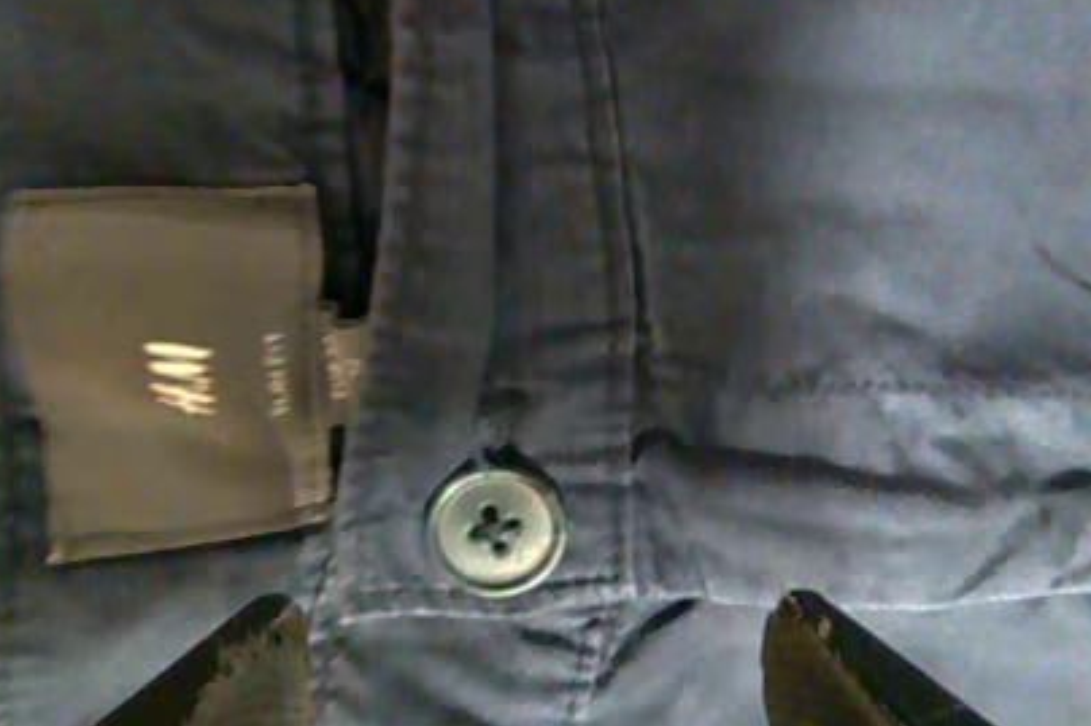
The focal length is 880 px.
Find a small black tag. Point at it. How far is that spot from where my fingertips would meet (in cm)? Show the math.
Where the fingertips would meet: at (529, 639), depth ≈ 9.5 cm
Small black tag: at (163, 276), depth ≈ 9.6 cm
Ahead = object depth − fingertip depth = 9.6 − 9.5 = 0.1 cm
Right of the fingertips ≈ -4.0 cm
Down from the fingertips ≈ -3.9 cm
Distance = √(ahead² + right² + down²) = √(0.1² + (-4.0)² + (-3.9)²) = 5.6 cm
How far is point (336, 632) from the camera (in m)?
0.112
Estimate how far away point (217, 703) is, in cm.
7.2
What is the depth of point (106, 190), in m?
0.092
